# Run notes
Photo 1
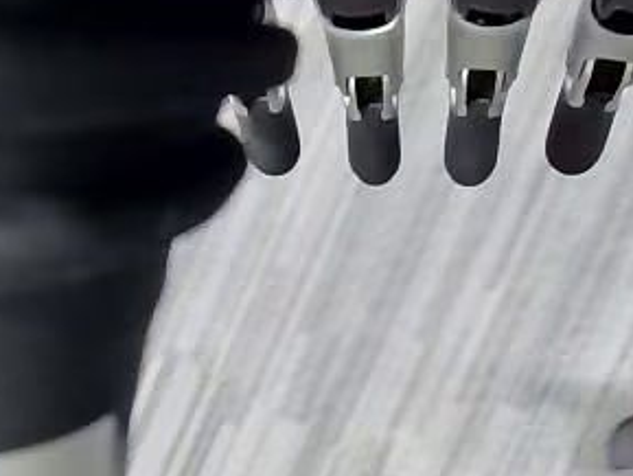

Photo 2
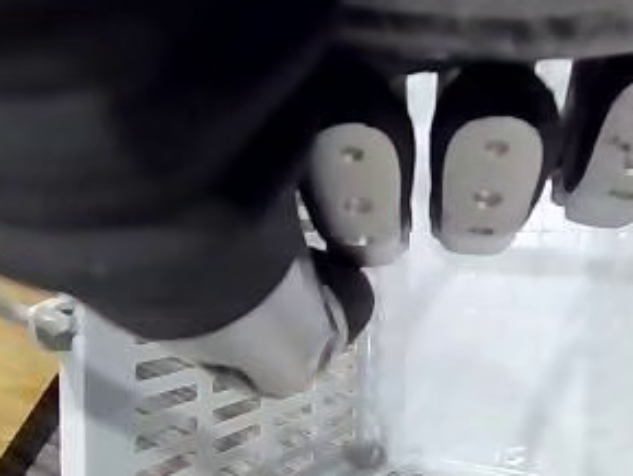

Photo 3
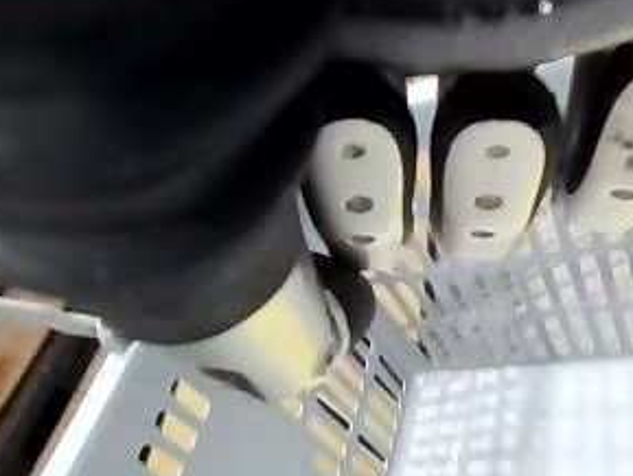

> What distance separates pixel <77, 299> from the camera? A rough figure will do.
Roughly 73 millimeters.
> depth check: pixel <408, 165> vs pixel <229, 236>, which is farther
Pixel <408, 165> is the farther one.
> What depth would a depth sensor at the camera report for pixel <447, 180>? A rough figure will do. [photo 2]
Looks like 97 millimeters.
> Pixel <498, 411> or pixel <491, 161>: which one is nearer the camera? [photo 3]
It's pixel <491, 161>.
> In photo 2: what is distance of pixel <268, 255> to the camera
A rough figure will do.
81 millimeters from the camera.
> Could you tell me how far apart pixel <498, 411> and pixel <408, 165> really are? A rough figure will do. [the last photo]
roughly 297 millimeters
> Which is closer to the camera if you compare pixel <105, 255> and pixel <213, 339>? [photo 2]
Pixel <105, 255> is the nearer one.
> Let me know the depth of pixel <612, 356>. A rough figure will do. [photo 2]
About 367 millimeters from the camera.
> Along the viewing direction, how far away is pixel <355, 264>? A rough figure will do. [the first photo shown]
About 661 millimeters from the camera.
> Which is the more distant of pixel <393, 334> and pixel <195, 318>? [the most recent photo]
Pixel <393, 334>, by depth.
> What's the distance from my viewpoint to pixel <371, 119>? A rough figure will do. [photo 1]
About 175 millimeters from the camera.
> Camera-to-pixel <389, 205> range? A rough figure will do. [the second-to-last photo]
Estimated at 100 millimeters.
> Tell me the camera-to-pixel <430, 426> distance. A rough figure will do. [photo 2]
About 408 millimeters from the camera.
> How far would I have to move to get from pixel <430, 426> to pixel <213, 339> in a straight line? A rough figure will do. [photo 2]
It comes to 346 millimeters.
